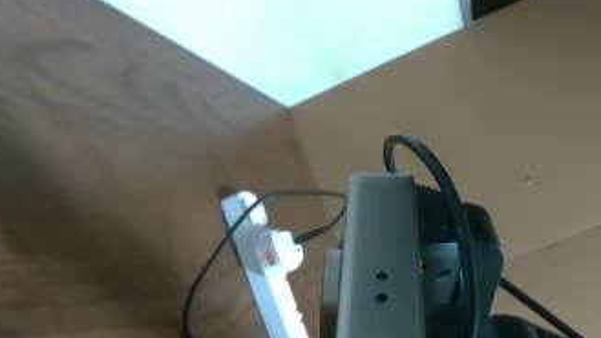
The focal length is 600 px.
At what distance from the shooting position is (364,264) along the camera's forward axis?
3.81 inches

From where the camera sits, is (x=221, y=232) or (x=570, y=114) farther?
(x=570, y=114)

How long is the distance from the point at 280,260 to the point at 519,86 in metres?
0.551

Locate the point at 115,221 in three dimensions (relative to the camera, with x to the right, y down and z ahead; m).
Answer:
(-0.148, 0.045, 0.508)

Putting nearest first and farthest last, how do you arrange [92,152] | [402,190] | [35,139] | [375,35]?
[402,190] → [35,139] → [92,152] → [375,35]

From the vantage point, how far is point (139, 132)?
0.612 m

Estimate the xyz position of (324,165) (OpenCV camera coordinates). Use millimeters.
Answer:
(47, -6, 1112)

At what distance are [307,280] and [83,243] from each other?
1.546 ft

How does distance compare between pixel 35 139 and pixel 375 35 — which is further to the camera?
pixel 375 35

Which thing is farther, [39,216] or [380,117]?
[380,117]

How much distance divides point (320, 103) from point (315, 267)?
32.9 cm

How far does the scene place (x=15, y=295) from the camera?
1.250 feet

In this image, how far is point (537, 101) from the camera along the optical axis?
3.169ft

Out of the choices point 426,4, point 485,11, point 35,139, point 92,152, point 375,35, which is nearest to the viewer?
point 35,139

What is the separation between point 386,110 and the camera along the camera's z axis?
1.070 m

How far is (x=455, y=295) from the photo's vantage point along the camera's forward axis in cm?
25.1

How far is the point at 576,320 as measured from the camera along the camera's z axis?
0.913 meters

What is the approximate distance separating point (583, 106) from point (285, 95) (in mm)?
516

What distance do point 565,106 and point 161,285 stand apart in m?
0.728

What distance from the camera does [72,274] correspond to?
0.433 metres

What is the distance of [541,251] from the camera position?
0.946m

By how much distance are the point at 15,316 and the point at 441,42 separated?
84.5cm

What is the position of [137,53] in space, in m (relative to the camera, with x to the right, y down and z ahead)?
(-0.170, -0.121, 0.684)
